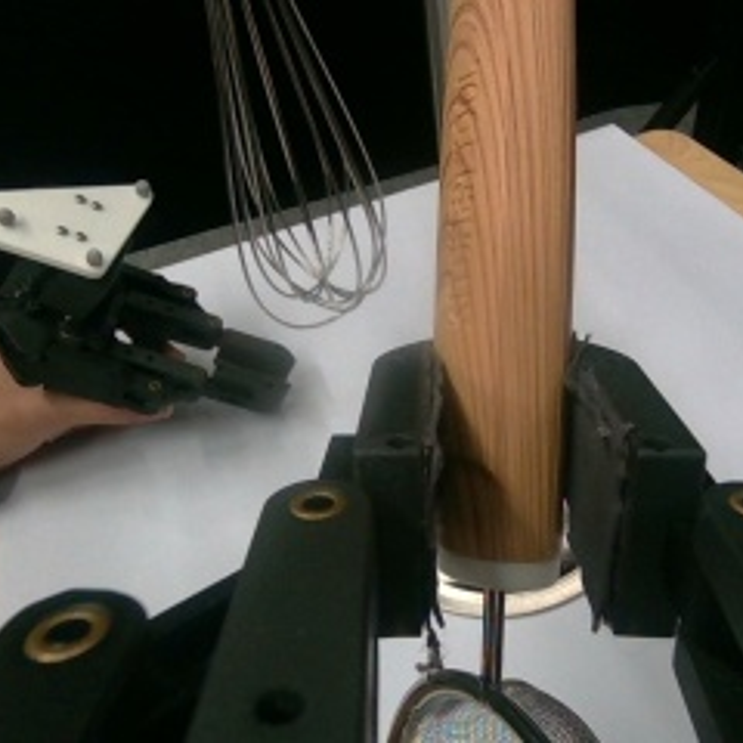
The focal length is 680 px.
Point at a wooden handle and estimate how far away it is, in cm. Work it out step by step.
Location: (509, 94)
Endpoints: (438, 293), (571, 296)
Apparent size = √((571 - 438)² + (296 - 293)²) = 133 px
Actual size ≈ 1.9 cm
Depth = focal length · actual size / apparent size = 680 · 1.9 / 133 = 9.7 cm
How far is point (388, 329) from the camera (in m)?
0.42
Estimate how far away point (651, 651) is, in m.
0.28
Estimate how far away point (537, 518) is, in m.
0.10
